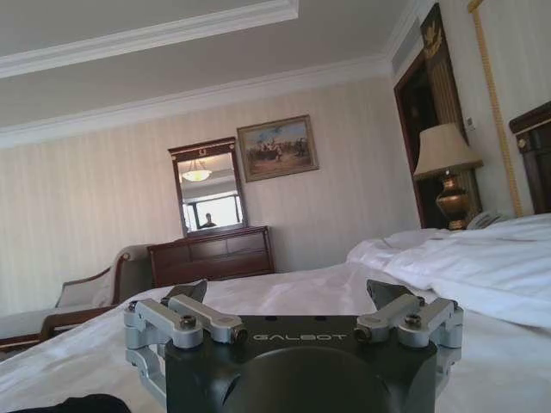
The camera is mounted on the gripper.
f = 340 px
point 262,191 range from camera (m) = 3.61
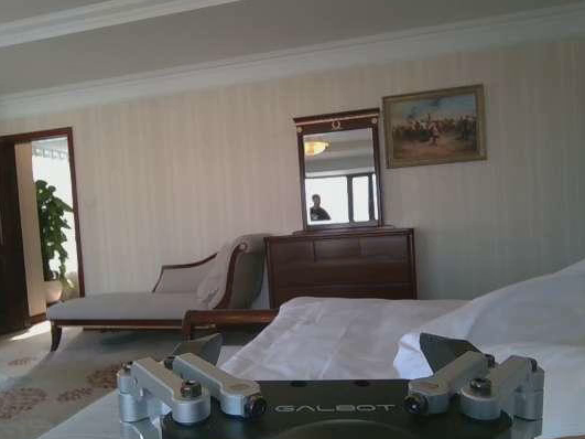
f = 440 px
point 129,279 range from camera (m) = 4.27
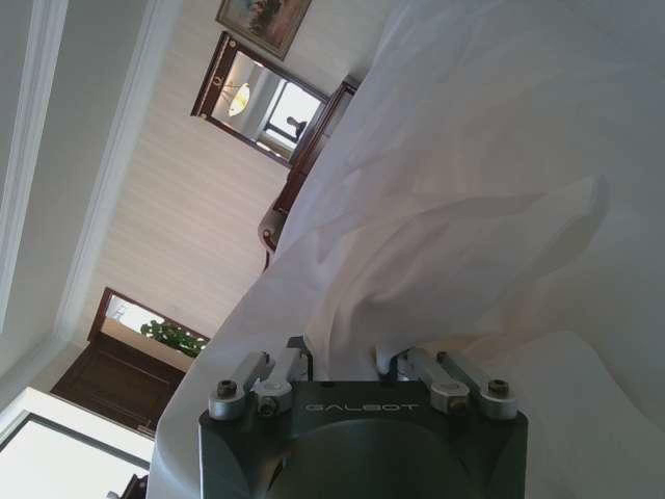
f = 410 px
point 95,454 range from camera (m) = 4.96
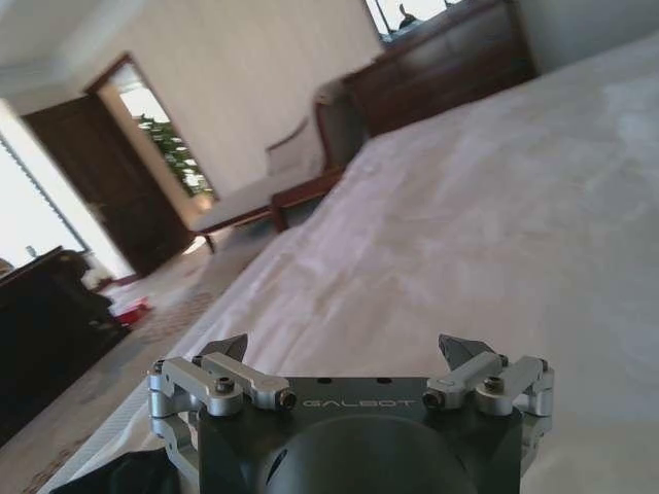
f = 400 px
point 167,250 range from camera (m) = 4.85
